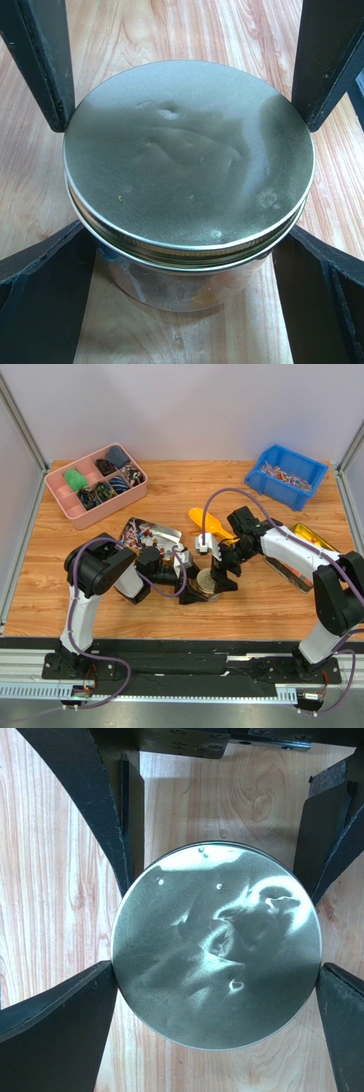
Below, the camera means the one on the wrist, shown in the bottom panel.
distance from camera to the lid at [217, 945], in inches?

5.5in

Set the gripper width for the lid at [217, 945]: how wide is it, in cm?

8.0cm

